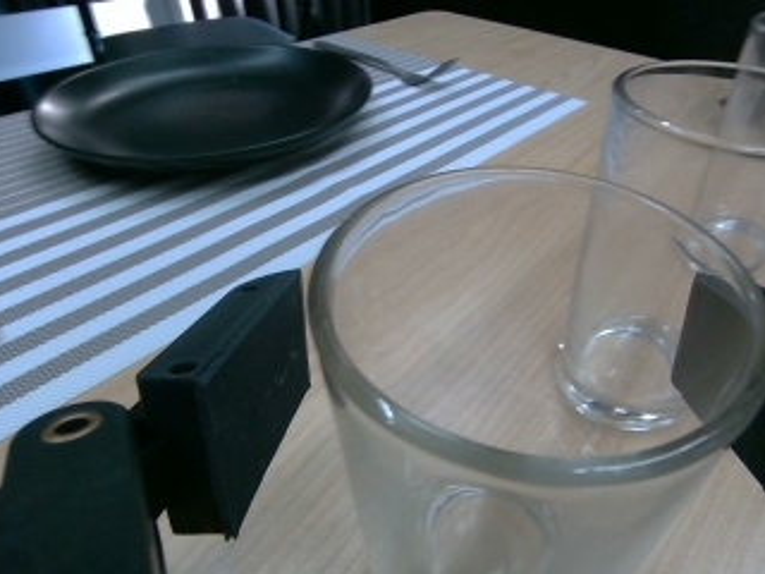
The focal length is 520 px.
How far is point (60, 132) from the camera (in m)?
0.309
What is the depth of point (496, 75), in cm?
46.8
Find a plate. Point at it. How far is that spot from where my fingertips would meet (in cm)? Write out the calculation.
Where the fingertips would meet: at (493, 321), depth ≈ 11.4 cm
Plate: at (199, 101), depth ≈ 38.0 cm
Forward = object depth − fingertip depth = 38.0 − 11.4 = 26.6 cm
Right of the fingertips ≈ -19.4 cm
Down from the fingertips ≈ -14.4 cm
Distance = √(forward² + right² + down²) = √(26.6² + (-19.4)² + (-14.4)²) = 35.9 cm
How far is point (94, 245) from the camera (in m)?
0.258
